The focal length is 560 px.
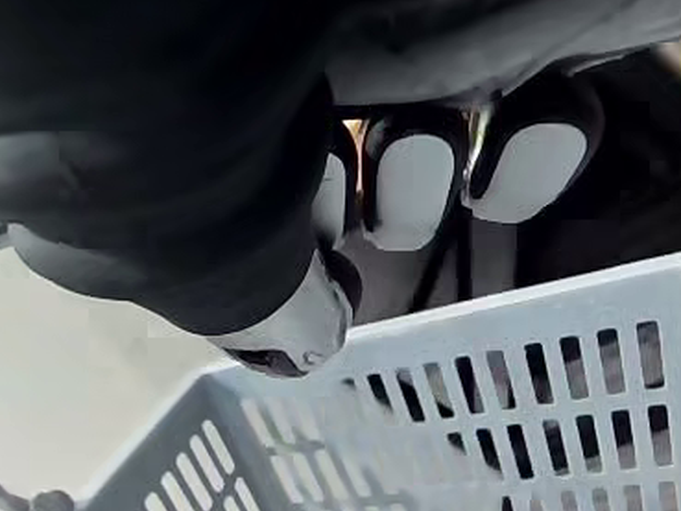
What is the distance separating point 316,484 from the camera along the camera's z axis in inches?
12.99

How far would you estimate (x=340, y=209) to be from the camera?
10.2cm

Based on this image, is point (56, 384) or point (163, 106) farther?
point (56, 384)

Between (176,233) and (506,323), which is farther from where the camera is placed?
(506,323)

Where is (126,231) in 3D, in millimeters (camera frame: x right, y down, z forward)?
(-26, -3, 65)

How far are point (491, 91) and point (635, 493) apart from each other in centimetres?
27.5

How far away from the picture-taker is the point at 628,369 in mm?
274

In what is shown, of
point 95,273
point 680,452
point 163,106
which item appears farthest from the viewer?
point 680,452

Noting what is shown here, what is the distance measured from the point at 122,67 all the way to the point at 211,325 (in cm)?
5.7

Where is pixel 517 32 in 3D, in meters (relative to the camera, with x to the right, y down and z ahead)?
(0.023, -0.028, 0.075)

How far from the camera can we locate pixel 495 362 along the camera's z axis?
0.947 ft

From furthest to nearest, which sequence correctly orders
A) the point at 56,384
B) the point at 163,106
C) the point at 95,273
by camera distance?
1. the point at 56,384
2. the point at 95,273
3. the point at 163,106

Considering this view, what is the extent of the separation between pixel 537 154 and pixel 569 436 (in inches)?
9.13

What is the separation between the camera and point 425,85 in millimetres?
84

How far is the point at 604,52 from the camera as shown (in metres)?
0.081

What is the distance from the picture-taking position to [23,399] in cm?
75.9

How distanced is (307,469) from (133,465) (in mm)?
103

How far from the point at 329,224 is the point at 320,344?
0.028 metres

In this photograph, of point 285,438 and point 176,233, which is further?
point 285,438

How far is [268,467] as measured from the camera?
33.0 cm

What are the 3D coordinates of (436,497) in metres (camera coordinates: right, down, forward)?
(0.056, 0.141, 0.318)

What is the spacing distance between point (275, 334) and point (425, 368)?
21.1 centimetres

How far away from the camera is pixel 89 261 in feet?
0.242
